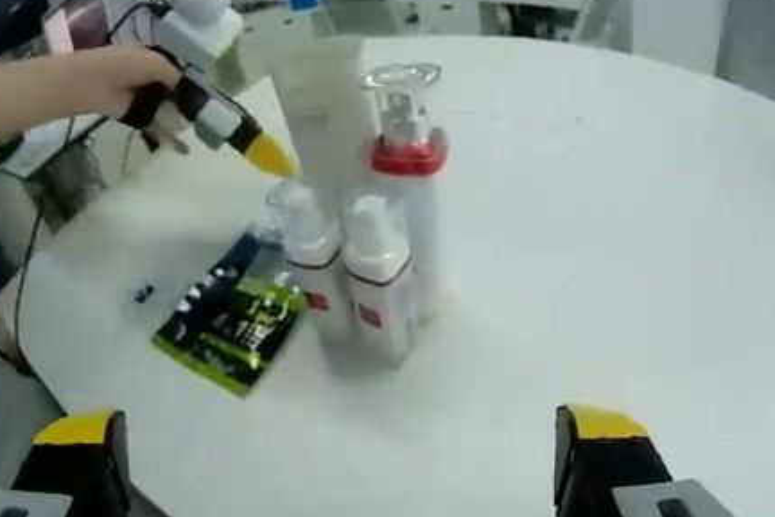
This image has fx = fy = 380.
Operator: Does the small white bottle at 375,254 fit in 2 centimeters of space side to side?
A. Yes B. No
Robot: B
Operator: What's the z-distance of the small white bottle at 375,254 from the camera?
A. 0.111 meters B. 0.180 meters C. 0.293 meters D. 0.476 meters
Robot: B
